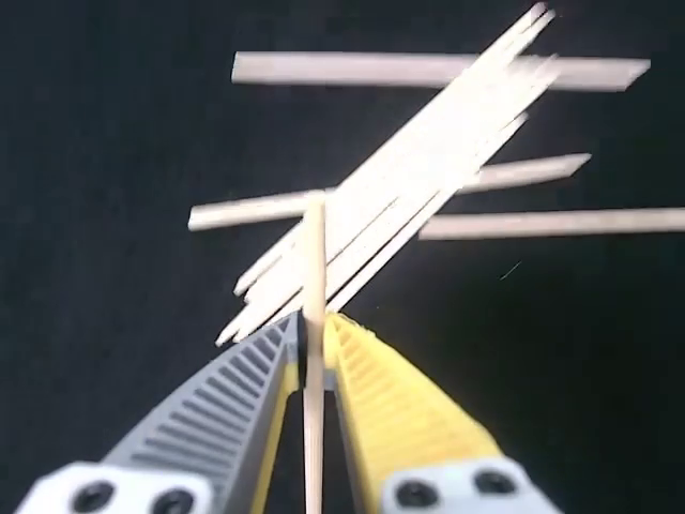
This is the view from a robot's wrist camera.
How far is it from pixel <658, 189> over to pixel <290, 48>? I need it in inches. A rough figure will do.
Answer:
8 in.
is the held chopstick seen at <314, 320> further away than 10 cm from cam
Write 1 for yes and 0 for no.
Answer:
1
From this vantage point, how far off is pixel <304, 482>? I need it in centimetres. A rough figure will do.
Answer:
25 cm.
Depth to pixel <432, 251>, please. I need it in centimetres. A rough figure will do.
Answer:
25 cm.
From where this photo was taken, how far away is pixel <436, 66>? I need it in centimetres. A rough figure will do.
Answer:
25 cm.
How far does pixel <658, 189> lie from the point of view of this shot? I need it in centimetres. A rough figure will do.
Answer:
26 cm.
